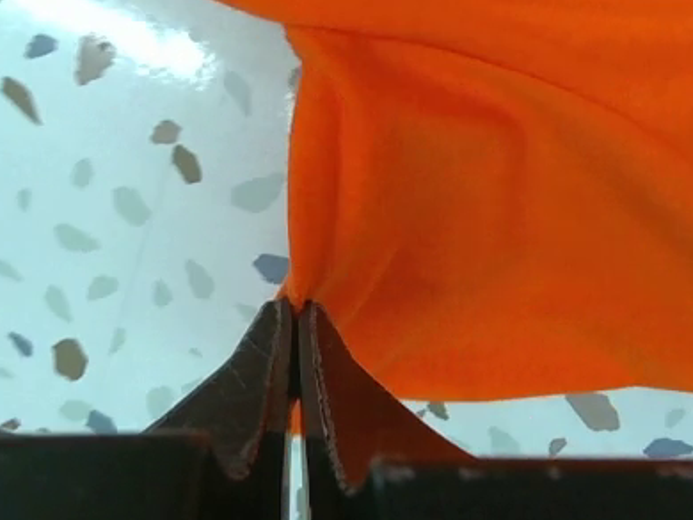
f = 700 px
Forward distance along the gripper's axis, fingertips to the orange t-shirt at pixel (565, 11), in cm? Answer in JSON.
Answer:
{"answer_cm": 8.3}
Gripper pointing at the orange t-shirt at pixel (565, 11) with under 3 centimetres of offset from its axis? Answer in JSON.
Answer:
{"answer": false}
